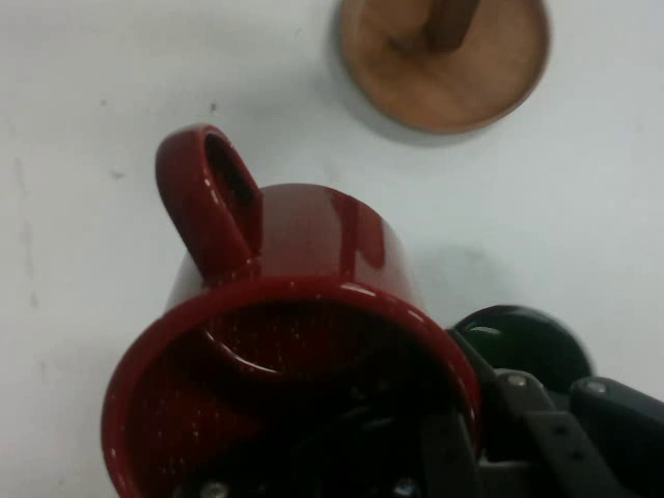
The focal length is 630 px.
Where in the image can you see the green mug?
(525, 349)

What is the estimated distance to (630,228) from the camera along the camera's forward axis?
1.457 feet

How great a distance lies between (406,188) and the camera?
444 millimetres

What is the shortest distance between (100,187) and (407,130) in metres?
0.220

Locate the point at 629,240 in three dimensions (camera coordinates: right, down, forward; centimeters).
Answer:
(20.7, -0.6, 44.3)

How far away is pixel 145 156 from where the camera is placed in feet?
1.457

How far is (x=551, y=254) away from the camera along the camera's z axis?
44.0cm

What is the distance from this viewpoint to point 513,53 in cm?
44.9

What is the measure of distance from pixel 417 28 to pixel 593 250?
200mm

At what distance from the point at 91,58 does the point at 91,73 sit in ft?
0.036

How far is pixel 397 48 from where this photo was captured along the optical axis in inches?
17.64

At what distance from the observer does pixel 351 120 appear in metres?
0.452

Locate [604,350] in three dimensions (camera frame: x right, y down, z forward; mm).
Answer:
(185, 69, 430)

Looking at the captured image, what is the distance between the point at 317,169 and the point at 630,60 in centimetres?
24.3

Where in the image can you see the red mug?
[291, 342]

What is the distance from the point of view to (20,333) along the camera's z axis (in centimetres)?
42.5
